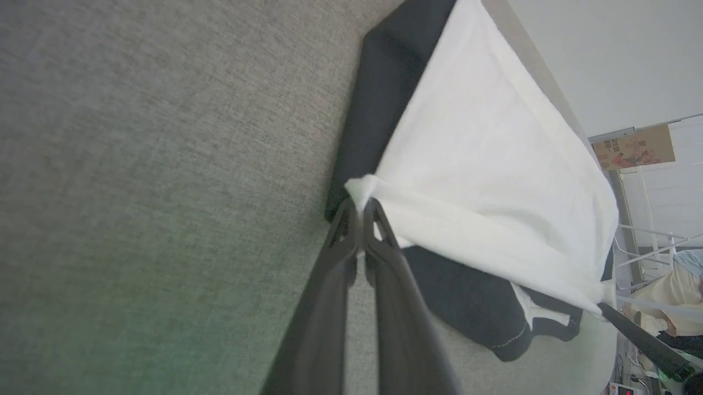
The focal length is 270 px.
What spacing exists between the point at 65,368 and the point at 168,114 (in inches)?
3.17

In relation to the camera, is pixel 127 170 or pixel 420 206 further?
pixel 420 206

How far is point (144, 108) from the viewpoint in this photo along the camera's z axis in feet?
0.28

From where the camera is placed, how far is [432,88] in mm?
170

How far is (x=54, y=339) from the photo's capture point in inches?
2.72

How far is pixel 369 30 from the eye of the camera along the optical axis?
6.03 inches

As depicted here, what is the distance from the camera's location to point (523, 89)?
9.32 inches

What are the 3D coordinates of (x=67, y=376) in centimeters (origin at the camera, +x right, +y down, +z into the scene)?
(-8.0, 5.4, 7.0)

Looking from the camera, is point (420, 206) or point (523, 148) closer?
point (420, 206)

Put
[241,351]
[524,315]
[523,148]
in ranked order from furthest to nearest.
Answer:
[523,148] → [524,315] → [241,351]

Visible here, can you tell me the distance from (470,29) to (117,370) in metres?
0.26

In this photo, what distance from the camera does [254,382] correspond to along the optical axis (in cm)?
9.9

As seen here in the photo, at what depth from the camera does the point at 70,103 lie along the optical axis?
0.245 ft

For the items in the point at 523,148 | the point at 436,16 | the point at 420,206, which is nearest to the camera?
the point at 420,206

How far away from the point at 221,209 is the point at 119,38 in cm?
6.3

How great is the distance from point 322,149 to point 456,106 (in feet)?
0.37

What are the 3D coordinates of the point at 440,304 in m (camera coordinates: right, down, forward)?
(0.057, 0.073, 0.167)

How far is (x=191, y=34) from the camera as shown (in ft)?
0.31

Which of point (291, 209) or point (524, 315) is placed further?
point (524, 315)

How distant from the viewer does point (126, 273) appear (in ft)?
0.27

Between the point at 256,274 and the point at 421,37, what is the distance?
0.17 meters

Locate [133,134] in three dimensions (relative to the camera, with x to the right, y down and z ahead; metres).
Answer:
(-0.068, -0.017, 0.083)

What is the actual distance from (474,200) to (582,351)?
0.984 feet
